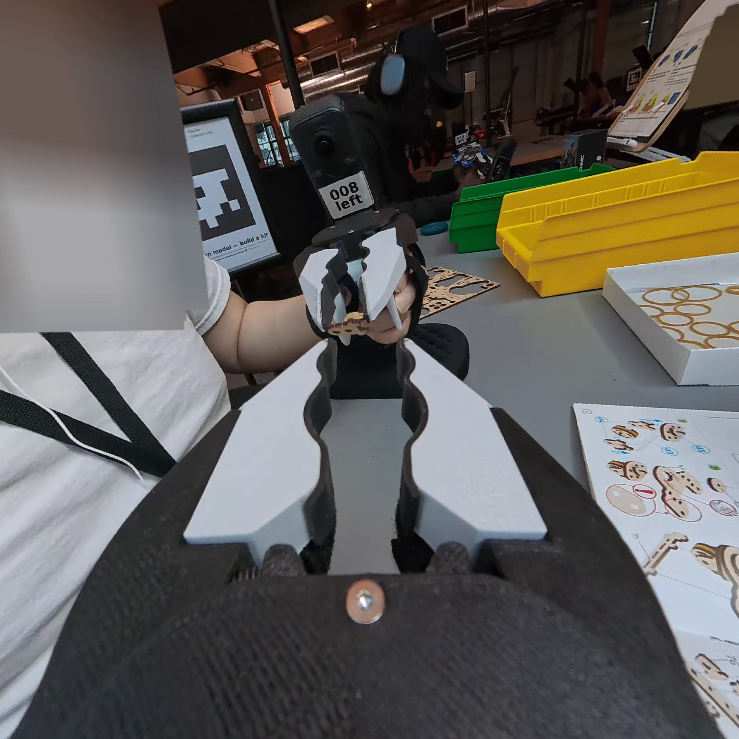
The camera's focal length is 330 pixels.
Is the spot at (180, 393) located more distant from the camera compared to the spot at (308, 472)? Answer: Yes
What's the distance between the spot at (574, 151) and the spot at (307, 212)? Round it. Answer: 83 cm
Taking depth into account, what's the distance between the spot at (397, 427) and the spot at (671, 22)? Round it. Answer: 739 cm
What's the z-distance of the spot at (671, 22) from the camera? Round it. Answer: 441 cm
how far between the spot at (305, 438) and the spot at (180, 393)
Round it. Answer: 25 cm
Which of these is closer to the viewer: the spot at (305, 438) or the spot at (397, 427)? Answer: The spot at (305, 438)
